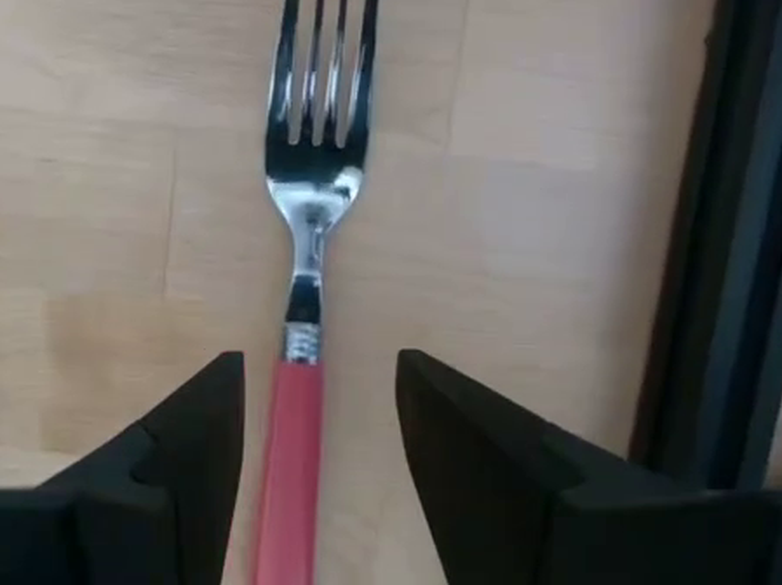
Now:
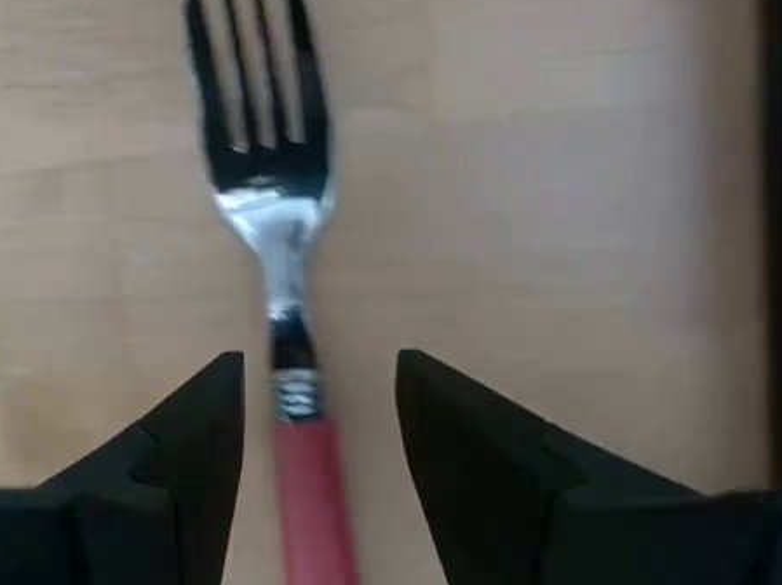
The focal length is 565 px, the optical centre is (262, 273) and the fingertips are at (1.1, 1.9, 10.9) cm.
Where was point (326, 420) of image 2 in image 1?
[321, 365]
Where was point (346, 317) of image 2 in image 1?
[350, 289]
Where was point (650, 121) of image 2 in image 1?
[601, 186]
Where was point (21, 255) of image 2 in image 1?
[89, 189]
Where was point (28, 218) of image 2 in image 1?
[101, 160]
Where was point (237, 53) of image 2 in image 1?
[313, 60]
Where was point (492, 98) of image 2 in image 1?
[494, 145]
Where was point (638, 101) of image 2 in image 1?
[596, 170]
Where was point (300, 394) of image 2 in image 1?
[304, 342]
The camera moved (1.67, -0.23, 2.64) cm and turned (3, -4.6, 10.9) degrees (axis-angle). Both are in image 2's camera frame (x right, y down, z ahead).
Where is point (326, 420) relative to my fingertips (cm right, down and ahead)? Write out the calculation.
Match in image 1: (321, 365)
Lens distortion: small
Without the rotation = (321, 365) rotated by (-3, 4.6, -10.9) degrees = (388, 379)
Shift in x = 388 - 326 = 62 px
Pixels from centre = 388 - 262 = 126 px
Depth = (focal length · move right - pixels from centre · move ahead) / shift = (565 · 1.67 - 126 · 2.64) / 62 = (943.55 - 332.64) / 62 = 610.91 / 62 = 9.9 cm
Right of the camera = (x - centre x) · depth / focal length = (326 - 262) · 9.9 / 565 = 1.1 cm
Down from the camera = (y - centre y) · depth / focal length = (420 - 273) · 9.9 / 565 = 2.6 cm
From the fingertips = (right, down, depth) - fingertips = (1.1, 2.6, 9.9) - (1.1, 1.9, 10.9) = (0.0, 0.7, -1.0) cm
Would closing now pinch that exact spot? yes
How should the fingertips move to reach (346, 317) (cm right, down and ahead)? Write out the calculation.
Match in image 1: (350, 289)
Lens distortion: small
Without the rotation = (350, 289) rotated by (-3, 4.6, -10.9) degrees = (401, 297)
Shift in x = 401 - 346 = 55 px
Pixels from centre = 401 - 262 = 139 px
Depth = (focal length · move right - pixels from centre · move ahead) / shift = (565 · 1.67 - 139 · 2.64) / 55 = (943.55 - 366.96) / 55 = 576.59 / 55 = 10.5 cm
Right of the camera = (x - centre x) · depth / focal length = (346 - 262) · 10.5 / 565 = 1.6 cm
Down from the camera = (y - centre y) · depth / focal length = (317 - 273) · 10.5 / 565 = 0.8 cm
From the fingertips = (right, down, depth) - fingertips = (1.6, 0.8, 10.5) - (1.1, 1.9, 10.9) = (0.5, -1.1, -0.4) cm
Would closing now pinch that exact spot? maybe
